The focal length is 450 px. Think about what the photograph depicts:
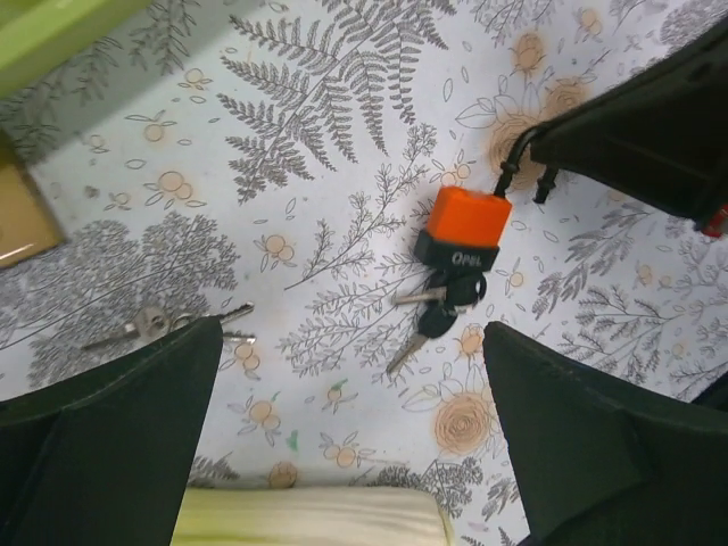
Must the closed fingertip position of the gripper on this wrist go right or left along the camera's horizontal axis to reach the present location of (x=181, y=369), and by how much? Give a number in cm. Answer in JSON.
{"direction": "left", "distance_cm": 4.5}

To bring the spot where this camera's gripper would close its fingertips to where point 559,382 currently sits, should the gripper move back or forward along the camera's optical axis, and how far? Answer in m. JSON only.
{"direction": "back", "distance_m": 0.054}

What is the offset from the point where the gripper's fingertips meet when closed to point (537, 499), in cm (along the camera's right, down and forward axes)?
(4.5, 3.5, -4.3)

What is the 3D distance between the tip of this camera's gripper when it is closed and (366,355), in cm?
11.5

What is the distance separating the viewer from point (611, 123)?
0.658 feet

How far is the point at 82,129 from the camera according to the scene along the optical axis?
0.681ft

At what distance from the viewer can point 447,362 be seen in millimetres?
275

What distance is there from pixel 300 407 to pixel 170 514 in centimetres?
14.6

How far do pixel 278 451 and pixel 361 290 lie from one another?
10.4cm

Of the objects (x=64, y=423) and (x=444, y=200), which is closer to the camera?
(x=64, y=423)

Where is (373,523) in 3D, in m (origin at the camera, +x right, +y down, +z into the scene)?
(0.010, 0.132, 0.237)

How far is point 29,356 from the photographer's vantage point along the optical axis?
8.55 inches

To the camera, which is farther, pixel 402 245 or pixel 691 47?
pixel 402 245

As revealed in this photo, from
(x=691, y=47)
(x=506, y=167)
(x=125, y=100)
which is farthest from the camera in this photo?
(x=506, y=167)

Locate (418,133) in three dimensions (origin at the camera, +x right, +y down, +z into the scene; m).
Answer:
(0.035, -0.080, 0.247)

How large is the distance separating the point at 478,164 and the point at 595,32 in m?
0.108

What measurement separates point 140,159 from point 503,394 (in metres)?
0.194

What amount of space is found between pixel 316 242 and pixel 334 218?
0.016 metres

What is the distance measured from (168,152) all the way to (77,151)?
41 millimetres

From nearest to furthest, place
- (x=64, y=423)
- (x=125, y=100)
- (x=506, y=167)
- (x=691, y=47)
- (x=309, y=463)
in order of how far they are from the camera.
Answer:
(x=64, y=423), (x=691, y=47), (x=125, y=100), (x=506, y=167), (x=309, y=463)

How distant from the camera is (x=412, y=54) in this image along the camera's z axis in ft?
0.785

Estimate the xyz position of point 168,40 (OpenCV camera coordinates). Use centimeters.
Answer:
(-8.9, -11.3, 21.0)

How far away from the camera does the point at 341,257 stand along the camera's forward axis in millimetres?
248

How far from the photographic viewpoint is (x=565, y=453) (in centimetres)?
9.2

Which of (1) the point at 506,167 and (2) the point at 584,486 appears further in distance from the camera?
(1) the point at 506,167

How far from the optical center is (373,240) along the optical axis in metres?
0.251

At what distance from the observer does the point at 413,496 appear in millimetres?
254
